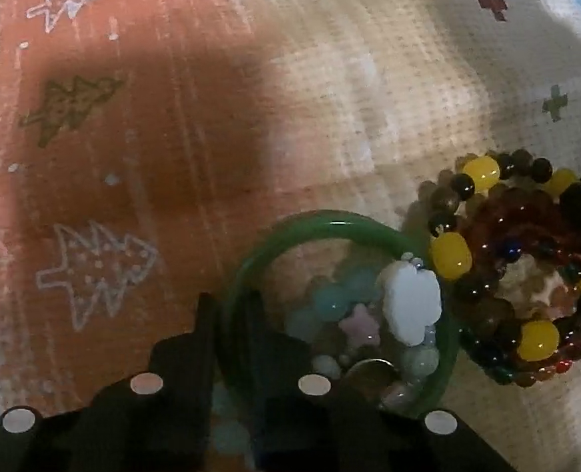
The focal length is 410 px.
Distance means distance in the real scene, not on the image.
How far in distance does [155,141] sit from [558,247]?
0.495 ft

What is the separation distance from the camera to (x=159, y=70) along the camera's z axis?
135 millimetres

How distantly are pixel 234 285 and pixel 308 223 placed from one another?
29 mm

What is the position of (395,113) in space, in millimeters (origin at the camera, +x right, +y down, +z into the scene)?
(38, -43, 138)

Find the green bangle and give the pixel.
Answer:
(315, 227)

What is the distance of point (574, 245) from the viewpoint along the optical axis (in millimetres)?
128

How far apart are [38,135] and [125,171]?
4.0cm

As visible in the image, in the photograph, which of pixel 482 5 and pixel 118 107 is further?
pixel 482 5

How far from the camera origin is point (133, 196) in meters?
0.123

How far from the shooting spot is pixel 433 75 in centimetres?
14.1

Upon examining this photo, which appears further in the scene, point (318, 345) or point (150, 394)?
point (318, 345)

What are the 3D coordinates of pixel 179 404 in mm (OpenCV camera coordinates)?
(-21, 34, 75)

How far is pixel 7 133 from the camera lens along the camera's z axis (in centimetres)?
12.3

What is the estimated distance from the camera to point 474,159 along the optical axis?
0.447 ft

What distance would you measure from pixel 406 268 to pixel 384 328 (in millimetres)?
21

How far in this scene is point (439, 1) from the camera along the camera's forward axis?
0.494ft

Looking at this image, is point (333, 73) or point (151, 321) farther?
point (333, 73)

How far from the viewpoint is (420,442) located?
6.8 cm
